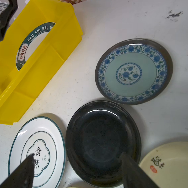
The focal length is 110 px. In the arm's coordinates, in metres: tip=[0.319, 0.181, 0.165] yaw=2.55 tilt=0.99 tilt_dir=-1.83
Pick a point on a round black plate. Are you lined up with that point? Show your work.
Round black plate: pixel (100, 136)
Going straight down, the gripper lands at: (113, 156)
Offset right in the picture ≈ -0.020 m
Offset up in the picture ≈ 0.037 m
Picture right, in the arm's axes = (cos(yaw), sin(yaw)) = (cos(2.55), sin(2.55)) = (-0.830, 0.558)
Picture up, in the arm's axes = (-sin(yaw), cos(yaw)) = (-0.558, -0.830)
Move = offset right · picture right + offset up · picture up = -0.020 · (-0.830, 0.558) + 0.037 · (-0.558, -0.830) = (-0.004, -0.042) m
Target = tip + move = (0.319, 0.181) + (-0.004, -0.042) = (0.315, 0.139) m
Distance to move = √((-0.004)² + (-0.042)²) = 0.042 m
Lined up (within 0.02 m)? 0.042 ≥ 0.02, so no
